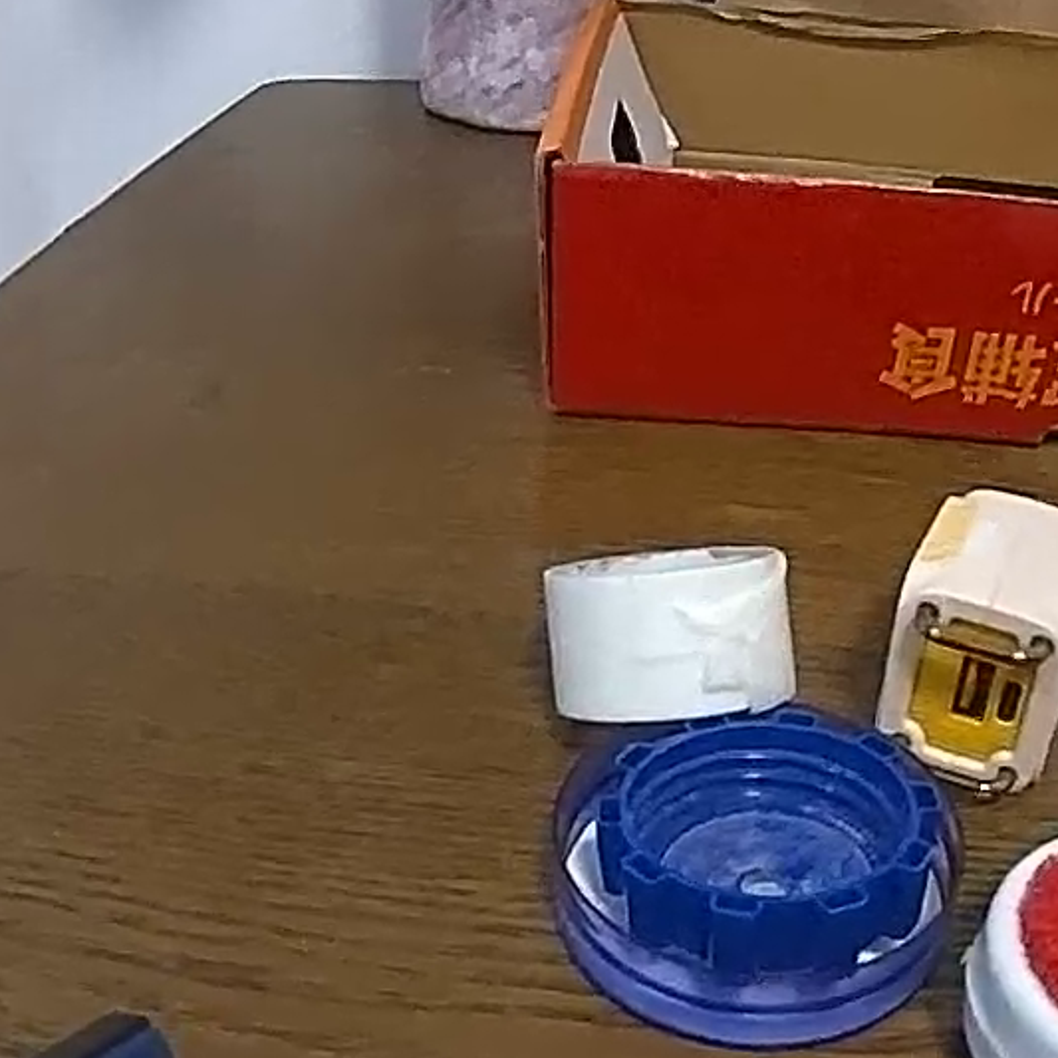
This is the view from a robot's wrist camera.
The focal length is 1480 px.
Q1. Looking at a transparency of this image from the side where it reads correctly, is the blue lid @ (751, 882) to the right or left?
[A] left
[B] right
A1. [B] right

Q2. To get the blue lid more centred, should the arm rotate the camera a bit right?
[A] yes
[B] no
A2. [A] yes

